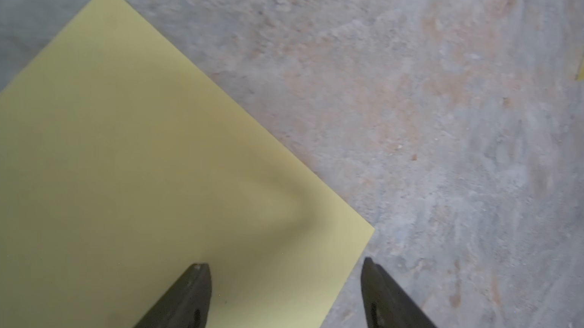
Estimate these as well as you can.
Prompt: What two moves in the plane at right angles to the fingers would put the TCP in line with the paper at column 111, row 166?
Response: I'd say 0.055 m to the left and 0.042 m up.

